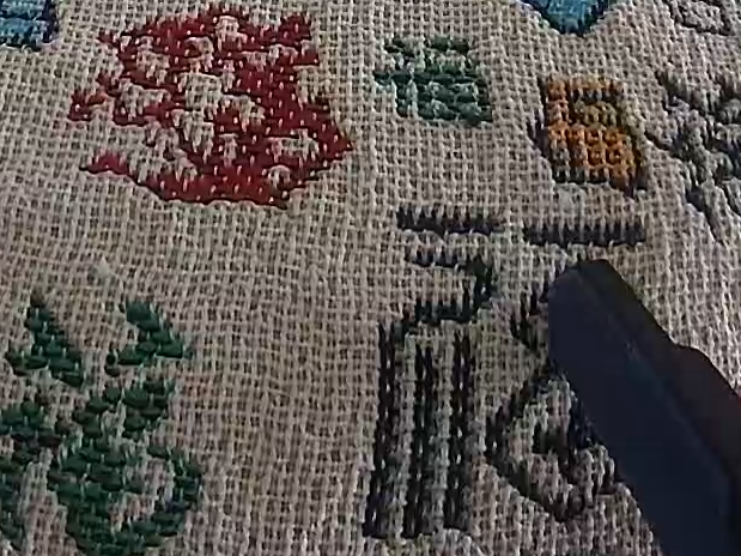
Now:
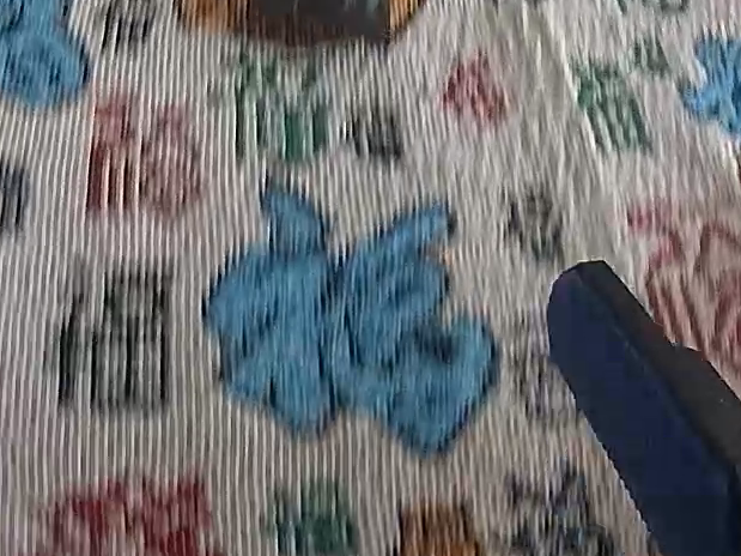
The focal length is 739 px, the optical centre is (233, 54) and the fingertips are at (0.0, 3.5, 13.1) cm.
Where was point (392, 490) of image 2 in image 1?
[530, 57]
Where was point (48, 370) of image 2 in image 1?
out of view
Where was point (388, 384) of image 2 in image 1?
out of view
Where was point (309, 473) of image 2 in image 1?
[433, 27]
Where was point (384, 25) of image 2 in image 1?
out of view
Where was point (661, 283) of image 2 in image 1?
out of view
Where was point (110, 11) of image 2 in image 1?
out of view
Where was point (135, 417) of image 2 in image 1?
out of view
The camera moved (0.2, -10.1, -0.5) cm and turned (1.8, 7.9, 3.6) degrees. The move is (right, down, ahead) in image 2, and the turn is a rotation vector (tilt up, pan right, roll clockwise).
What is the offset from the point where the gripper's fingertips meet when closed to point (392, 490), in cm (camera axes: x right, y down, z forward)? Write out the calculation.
In image 1: (530, 57)
Lens distortion: too large to triangulate
Depth ≈ 15.0 cm
Right of the camera ≈ 3.7 cm
Down from the camera ≈ 10.3 cm
From the fingertips = (right, down, depth) - fingertips = (3.7, 10.3, 15.0) - (0.0, 3.5, 13.1) = (3.7, 6.8, 1.9) cm
Between the fingers? no
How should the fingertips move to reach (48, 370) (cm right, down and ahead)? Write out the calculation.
In image 1: out of view, so can't triangulate
Depth ≈ 16.3 cm
Right of the camera ≈ -4.5 cm
Down from the camera ≈ 7.6 cm
From the fingertips = (right, down, depth) - fingertips = (-4.5, 7.6, 16.3) - (0.0, 3.5, 13.1) = (-4.5, 4.1, 3.2) cm
Between the fingers? no
